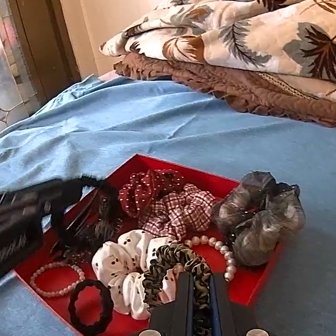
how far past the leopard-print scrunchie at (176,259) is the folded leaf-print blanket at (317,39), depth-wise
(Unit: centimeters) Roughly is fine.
27
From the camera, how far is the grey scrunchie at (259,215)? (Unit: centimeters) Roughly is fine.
24
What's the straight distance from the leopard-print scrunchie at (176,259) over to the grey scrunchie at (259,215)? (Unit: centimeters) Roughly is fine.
13
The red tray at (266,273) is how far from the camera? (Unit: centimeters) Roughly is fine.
23
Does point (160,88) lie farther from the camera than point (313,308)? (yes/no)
yes
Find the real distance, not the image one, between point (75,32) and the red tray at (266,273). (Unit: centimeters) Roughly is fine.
127
